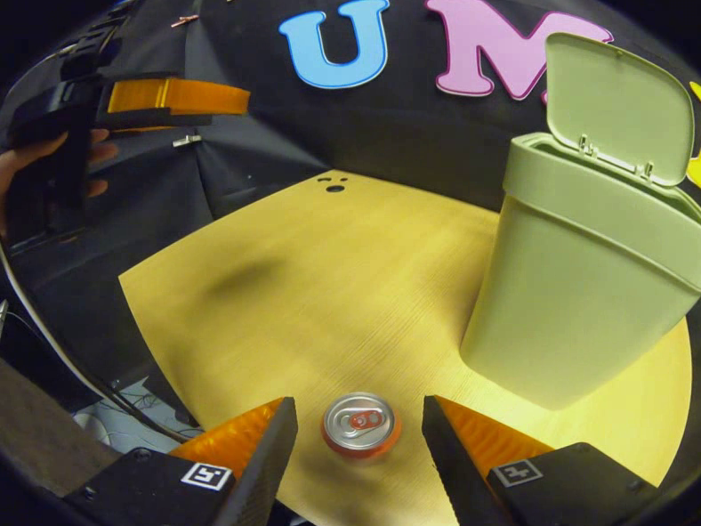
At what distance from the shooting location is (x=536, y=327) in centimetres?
21.4

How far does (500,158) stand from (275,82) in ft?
2.192

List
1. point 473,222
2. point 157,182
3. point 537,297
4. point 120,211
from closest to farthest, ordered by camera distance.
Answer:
1. point 537,297
2. point 473,222
3. point 120,211
4. point 157,182

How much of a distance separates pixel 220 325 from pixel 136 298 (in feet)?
0.797

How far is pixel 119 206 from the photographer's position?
65.6 cm

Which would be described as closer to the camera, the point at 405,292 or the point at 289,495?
the point at 289,495

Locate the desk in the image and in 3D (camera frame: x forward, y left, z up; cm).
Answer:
(320, 292), at (43.3, 4.6, -5.1)

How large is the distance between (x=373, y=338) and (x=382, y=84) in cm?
60.7

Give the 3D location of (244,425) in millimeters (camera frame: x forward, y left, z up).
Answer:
(103, 49, -82)

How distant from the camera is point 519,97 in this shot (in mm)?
370

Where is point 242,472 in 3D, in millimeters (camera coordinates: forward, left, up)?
(66, 38, -78)

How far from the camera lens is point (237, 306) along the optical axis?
41.6 cm

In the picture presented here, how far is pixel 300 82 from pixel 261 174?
429 millimetres

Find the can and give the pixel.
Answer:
[361, 424]

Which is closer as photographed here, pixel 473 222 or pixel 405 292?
pixel 405 292

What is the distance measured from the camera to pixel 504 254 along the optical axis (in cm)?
21.3

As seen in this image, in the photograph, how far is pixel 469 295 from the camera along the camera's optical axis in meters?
0.406

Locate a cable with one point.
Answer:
[29, 309]

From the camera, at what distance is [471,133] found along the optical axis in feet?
1.661

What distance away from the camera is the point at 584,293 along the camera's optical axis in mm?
162

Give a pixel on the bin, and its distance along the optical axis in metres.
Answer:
[587,292], 0.159 metres
